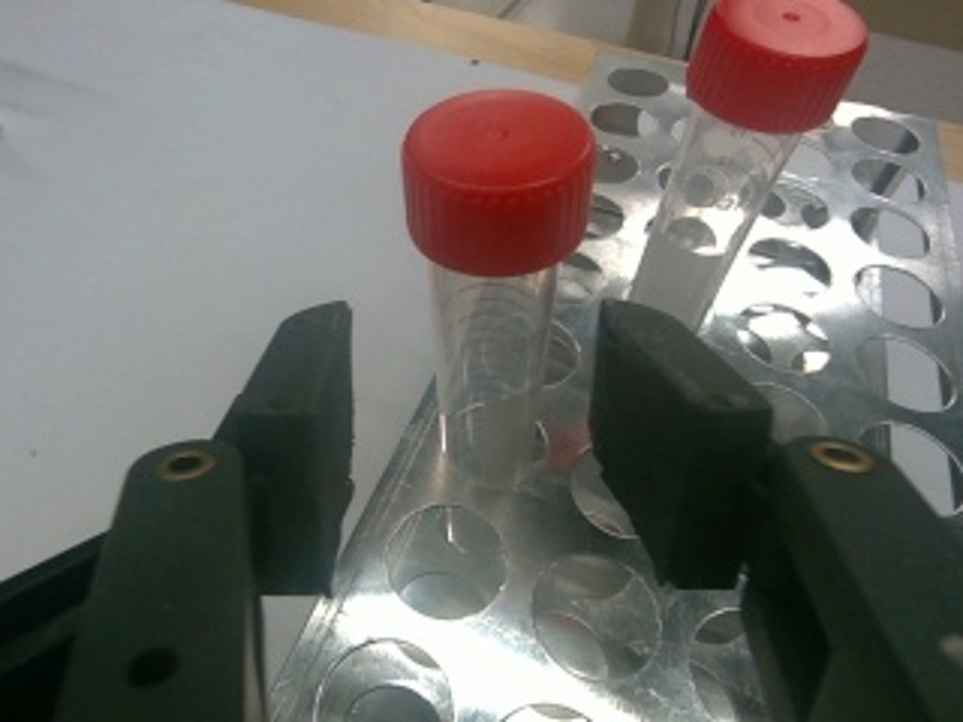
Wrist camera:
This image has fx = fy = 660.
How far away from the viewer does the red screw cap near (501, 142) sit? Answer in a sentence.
The red screw cap near (501, 142) has a depth from the camera of 6.7 centimetres.
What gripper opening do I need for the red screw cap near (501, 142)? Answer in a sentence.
The width of the red screw cap near (501, 142) is 1.9 centimetres.
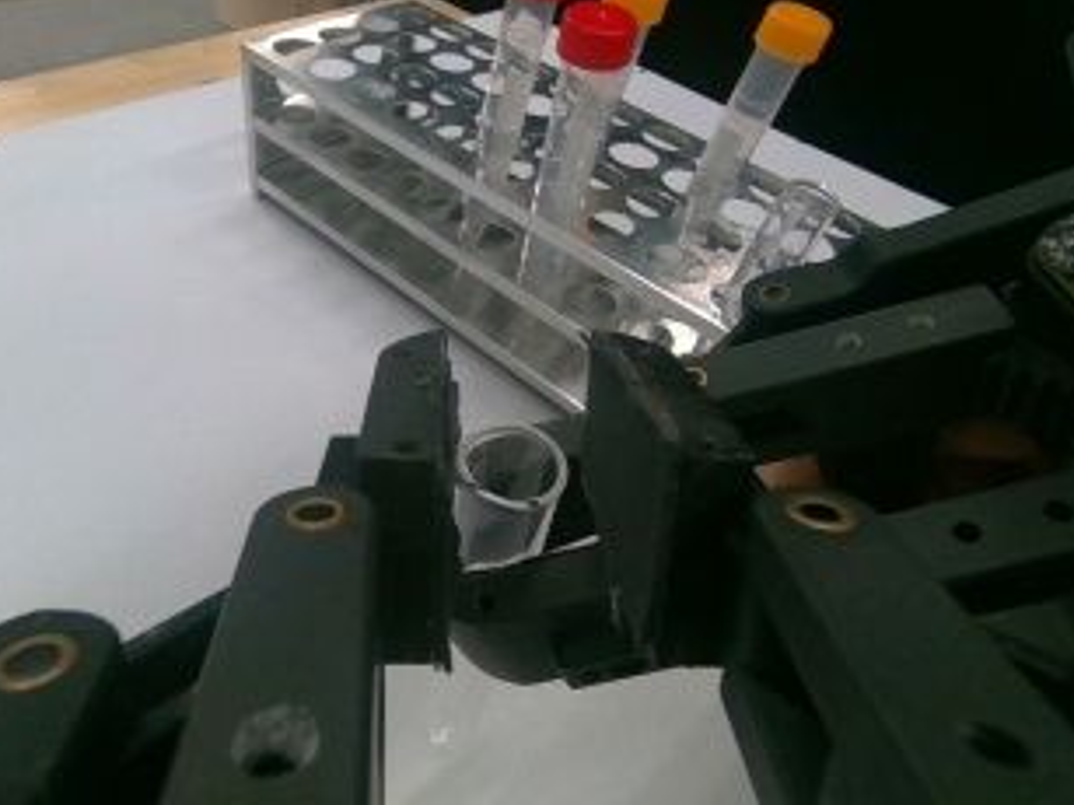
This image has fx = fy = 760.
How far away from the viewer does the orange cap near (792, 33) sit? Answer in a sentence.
The orange cap near (792, 33) has a depth from the camera of 23.6 centimetres.
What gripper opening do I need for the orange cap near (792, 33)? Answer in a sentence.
The width of the orange cap near (792, 33) is 2.0 centimetres.
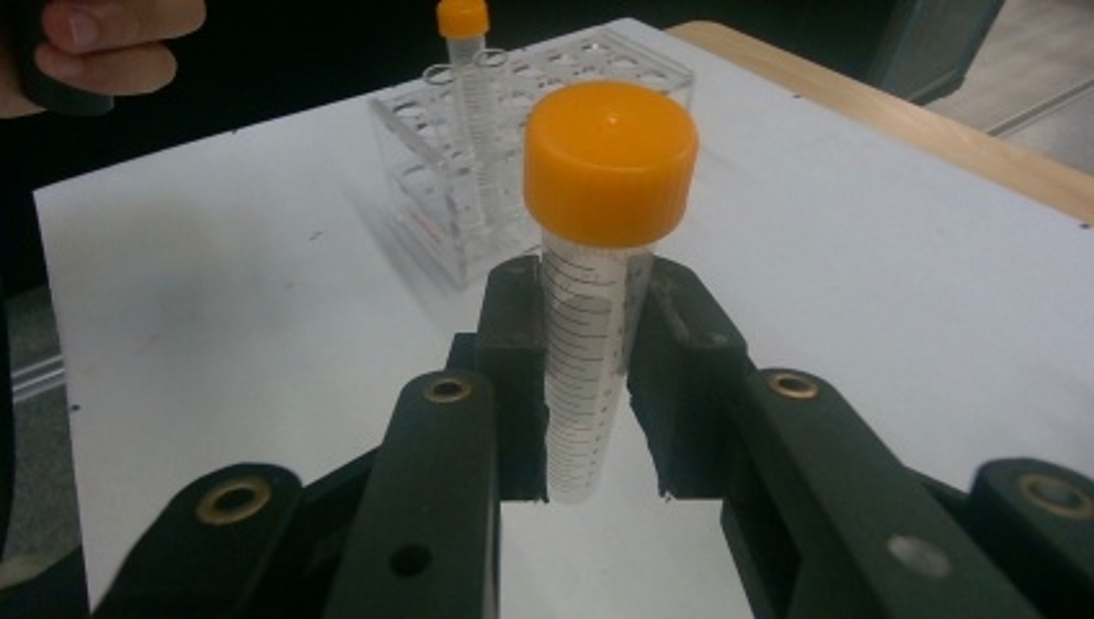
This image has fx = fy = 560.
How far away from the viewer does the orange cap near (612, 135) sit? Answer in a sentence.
The orange cap near (612, 135) has a depth from the camera of 6.6 centimetres.
